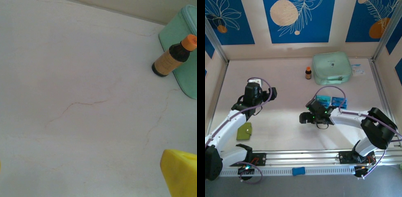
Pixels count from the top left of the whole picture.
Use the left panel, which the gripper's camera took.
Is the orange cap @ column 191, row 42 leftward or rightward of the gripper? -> right
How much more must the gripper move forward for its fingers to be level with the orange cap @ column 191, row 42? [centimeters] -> 25 cm
